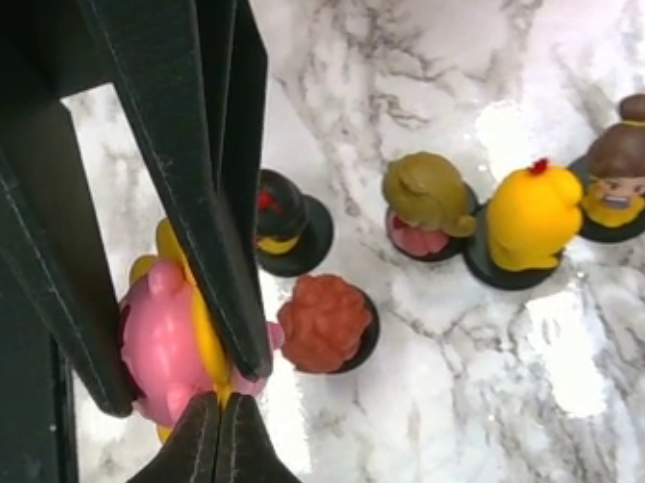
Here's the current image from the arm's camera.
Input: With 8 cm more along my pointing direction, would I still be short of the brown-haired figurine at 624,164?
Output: yes
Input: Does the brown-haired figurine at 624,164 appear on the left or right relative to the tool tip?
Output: right
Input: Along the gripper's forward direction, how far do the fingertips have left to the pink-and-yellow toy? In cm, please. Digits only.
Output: 0.8
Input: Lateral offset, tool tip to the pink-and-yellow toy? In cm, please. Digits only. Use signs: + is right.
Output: -0.9
